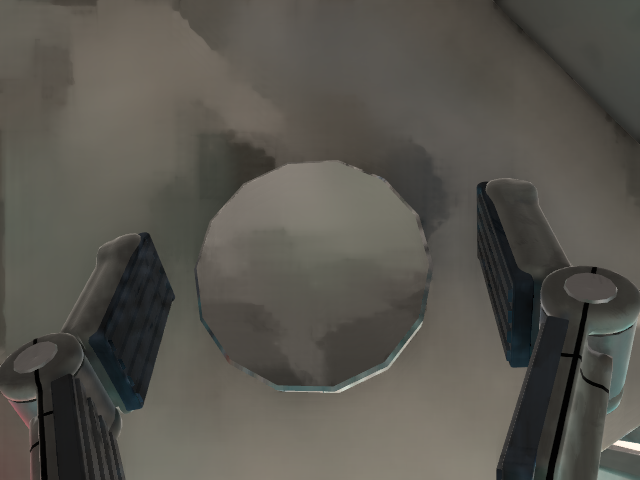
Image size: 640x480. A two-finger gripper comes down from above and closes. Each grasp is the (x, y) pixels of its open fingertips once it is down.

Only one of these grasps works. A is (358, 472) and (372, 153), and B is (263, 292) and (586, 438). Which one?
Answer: A

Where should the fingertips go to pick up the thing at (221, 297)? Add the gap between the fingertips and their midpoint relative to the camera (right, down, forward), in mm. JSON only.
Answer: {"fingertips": [[208, 368], [441, 225]], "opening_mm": 76, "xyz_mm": [2, 16, 138]}

